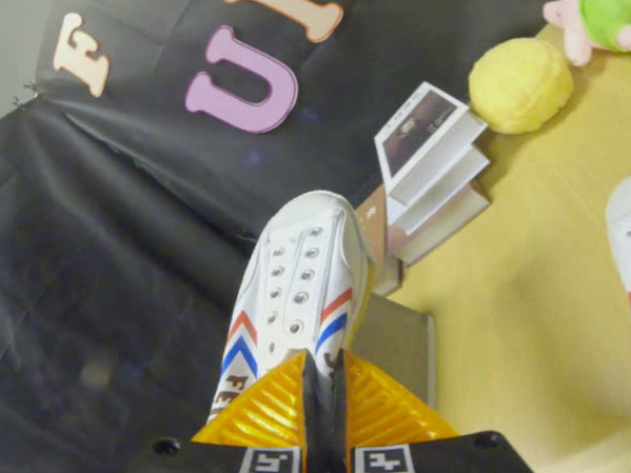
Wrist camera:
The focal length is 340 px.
From this vantage point, how far off is the yellow table at (550, 332) in millimeters? 251 millimetres
Give the depth of the surface at (535, 144) relative to the camera. [millimeters] 396 millimetres
Where along the depth axis is the white shoe at (295, 301), counting from the camera in millimeters? 164 millimetres
Identify the one closer to the camera: the yellow ball at (520, 85) or the black cloth wall at (65, 269). the yellow ball
